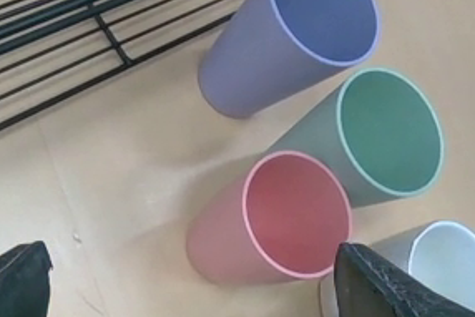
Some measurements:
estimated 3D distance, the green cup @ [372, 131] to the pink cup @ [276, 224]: 0.096 m.
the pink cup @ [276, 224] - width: 0.104 m.
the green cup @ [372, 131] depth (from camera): 0.461 m.
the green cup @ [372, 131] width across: 0.086 m.
